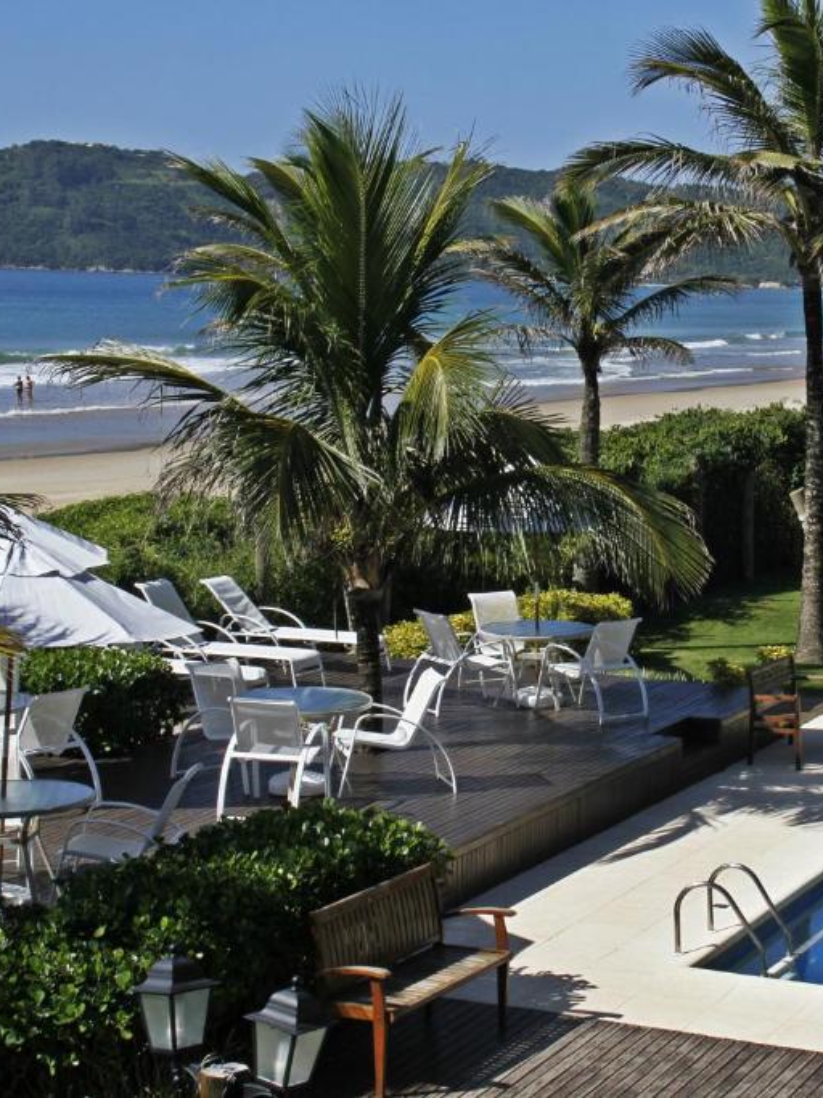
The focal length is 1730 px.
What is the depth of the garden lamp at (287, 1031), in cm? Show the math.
Edges: (287, 987), (287, 1090)
Real span ≈ 32.7 cm
Span in the image = 1090 − 987 = 103 px
Depth = focal length × real span ÷ span in the image = 1730 × 32.7 ÷ 103 = 549.2 cm
